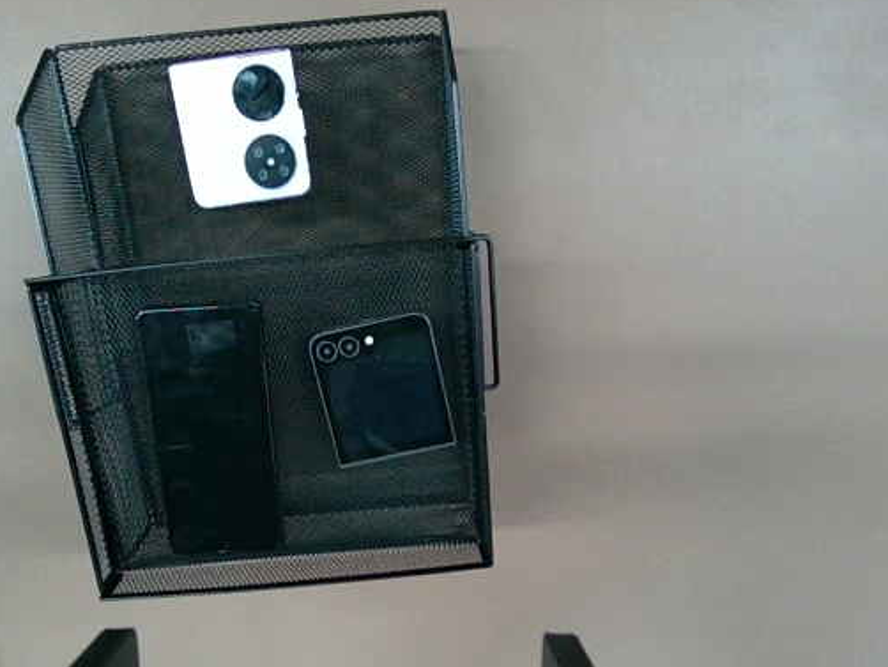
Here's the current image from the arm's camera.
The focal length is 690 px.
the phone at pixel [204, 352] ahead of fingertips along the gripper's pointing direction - 0.247 metres
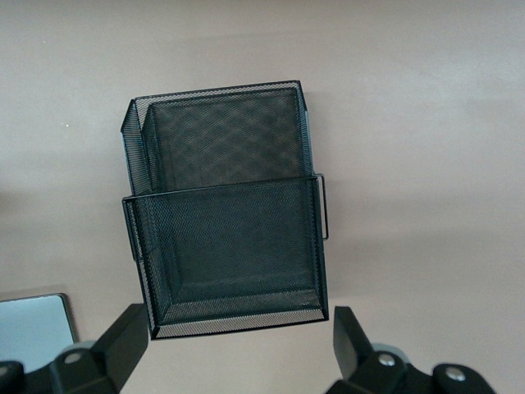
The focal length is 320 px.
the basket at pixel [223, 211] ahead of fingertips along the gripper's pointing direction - 0.391 metres
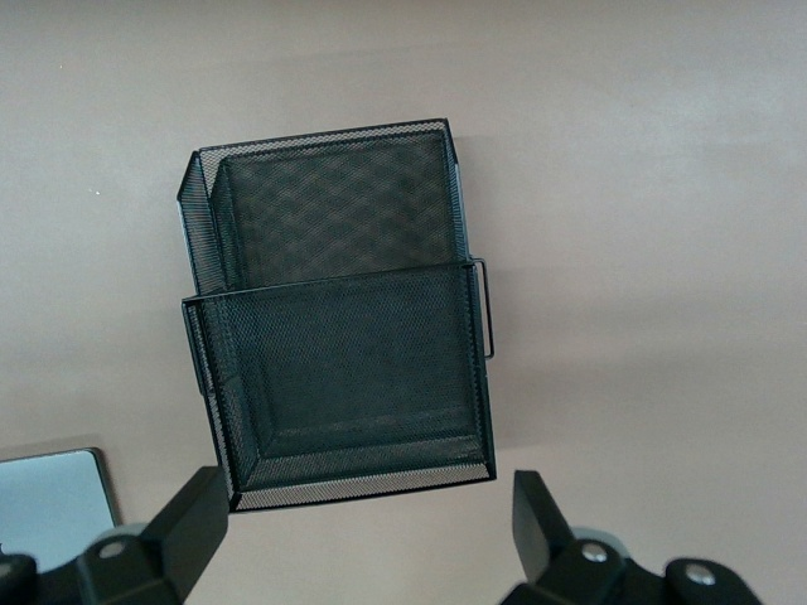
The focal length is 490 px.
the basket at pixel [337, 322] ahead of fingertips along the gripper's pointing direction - 0.400 metres
